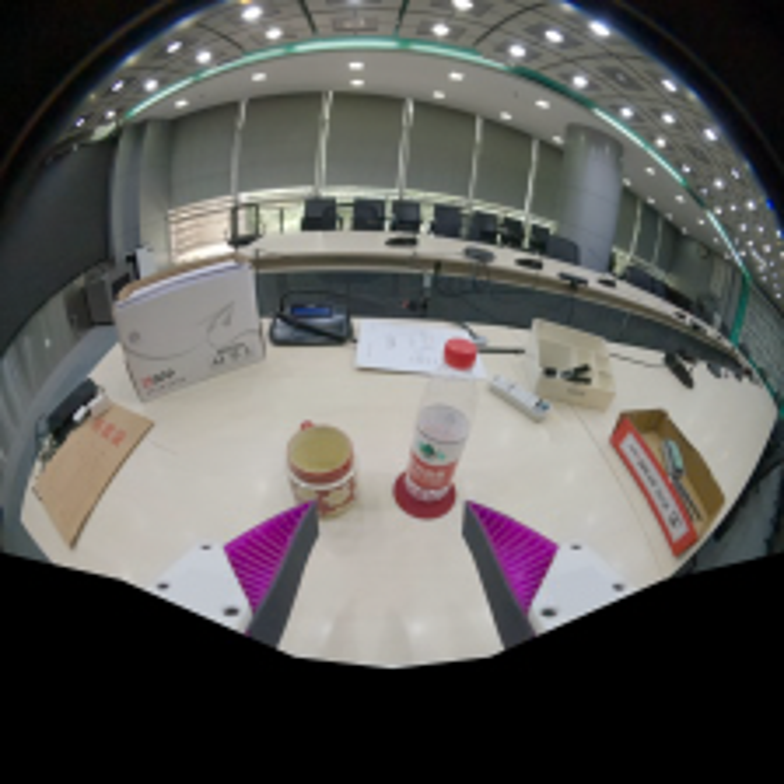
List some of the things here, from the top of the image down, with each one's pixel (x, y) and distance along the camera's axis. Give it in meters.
- black office chair: [369, 215]; 4.137 m
- black office chair: [404, 215]; 4.345 m
- black office chair: [320, 215]; 3.895 m
- black office chair: [446, 218]; 4.284 m
- black office chair: [484, 225]; 4.606 m
- black office chair: [512, 232]; 5.022 m
- black office chair: [537, 236]; 5.154 m
- black office chair: [558, 246]; 2.865 m
- white cardboard box: [183, 327]; 0.477 m
- white paper sheet: [383, 344]; 0.716 m
- beige storage box: [554, 344]; 0.649 m
- white remote control: [523, 400]; 0.570 m
- plastic bottle: [446, 411]; 0.308 m
- ceramic mug: [320, 456]; 0.335 m
- red round coaster: [400, 491]; 0.411 m

